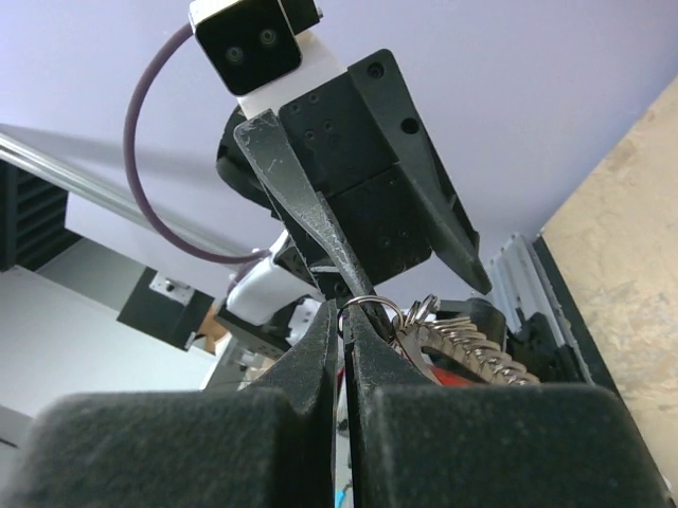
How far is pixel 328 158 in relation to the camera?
0.205 m

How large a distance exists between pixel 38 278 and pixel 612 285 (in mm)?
3805

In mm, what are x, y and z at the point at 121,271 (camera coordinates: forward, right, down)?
(3403, -1854, 98)

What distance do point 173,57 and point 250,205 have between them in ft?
0.832

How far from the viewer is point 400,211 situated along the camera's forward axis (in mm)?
209

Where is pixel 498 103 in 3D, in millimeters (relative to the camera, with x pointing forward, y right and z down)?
(585, 216, -222)

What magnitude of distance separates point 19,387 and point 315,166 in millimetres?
3432

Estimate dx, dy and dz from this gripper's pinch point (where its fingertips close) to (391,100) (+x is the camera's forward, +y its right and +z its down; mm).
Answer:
(35, 21, -87)

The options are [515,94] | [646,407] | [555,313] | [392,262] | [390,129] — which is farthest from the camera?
[515,94]

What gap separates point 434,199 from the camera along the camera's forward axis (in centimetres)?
16.1

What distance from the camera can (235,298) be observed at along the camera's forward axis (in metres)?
0.478

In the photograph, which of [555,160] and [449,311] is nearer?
[449,311]

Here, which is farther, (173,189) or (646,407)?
(173,189)

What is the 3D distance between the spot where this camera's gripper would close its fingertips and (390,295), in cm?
65.1

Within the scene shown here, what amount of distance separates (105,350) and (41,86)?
282.0 cm

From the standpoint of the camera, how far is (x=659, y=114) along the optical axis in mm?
513

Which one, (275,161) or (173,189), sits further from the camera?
(173,189)

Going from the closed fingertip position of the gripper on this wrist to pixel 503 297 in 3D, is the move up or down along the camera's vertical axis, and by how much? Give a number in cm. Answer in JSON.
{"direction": "down", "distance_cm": 4.5}

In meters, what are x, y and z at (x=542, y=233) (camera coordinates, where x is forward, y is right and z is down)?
(0.640, 0.304, -0.041)

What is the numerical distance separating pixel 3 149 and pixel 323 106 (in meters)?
0.793

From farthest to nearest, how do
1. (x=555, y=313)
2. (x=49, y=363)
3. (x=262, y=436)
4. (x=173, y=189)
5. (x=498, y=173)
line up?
1. (x=49, y=363)
2. (x=173, y=189)
3. (x=498, y=173)
4. (x=555, y=313)
5. (x=262, y=436)

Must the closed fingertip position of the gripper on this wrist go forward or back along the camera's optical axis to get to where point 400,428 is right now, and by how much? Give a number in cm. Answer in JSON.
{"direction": "back", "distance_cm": 11.6}

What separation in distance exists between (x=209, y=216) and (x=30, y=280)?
3.224 metres

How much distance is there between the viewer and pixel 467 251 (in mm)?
147

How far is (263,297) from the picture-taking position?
456 millimetres

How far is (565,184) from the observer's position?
629 millimetres

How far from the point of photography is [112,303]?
3.232m
